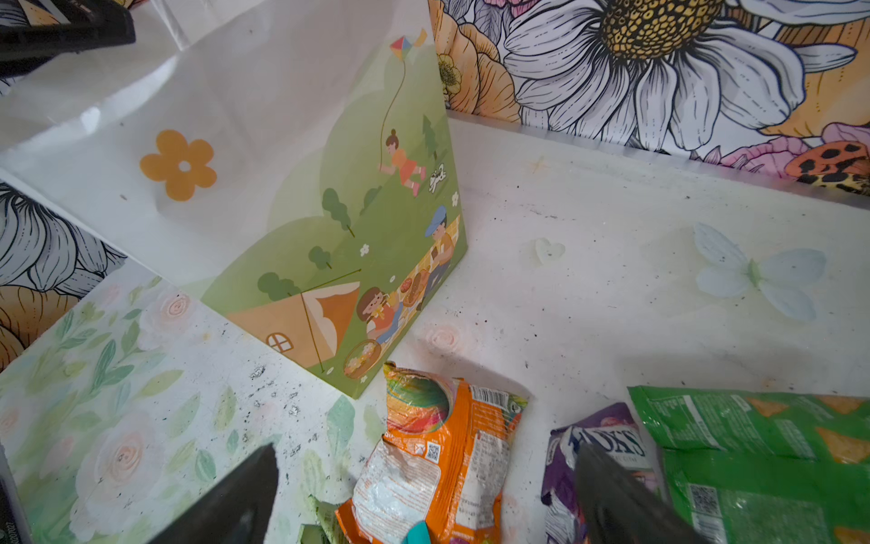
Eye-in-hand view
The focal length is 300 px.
- Suppose a sheet of paper hides the photo's right half. Would most of the bag seen at (243, 146) be hidden?
A. no B. yes
- A.
- Suppose a robot must pull the purple packet seen at (608, 427), not push it, so it lines up with the image centre. Which side of the purple packet seen at (608, 427) should the gripper hold, left or right?
A. left B. right
- A.
- If the bag seen at (243, 146) slid sideways at a constant speed, which way, right or left, would get it out of the photo sooner?
A. left B. right
- A.
- If the photo were rotated 180 degrees, which side of the orange snack packet seen at (436, 465) would the purple packet seen at (608, 427) be on, left or right?
A. right B. left
- B.
- For someone standing across from the camera and looking straight back at it, is the green packet seen at (720, 416) to the right or left of the orange snack packet seen at (436, 465)?
A. left B. right
- A.
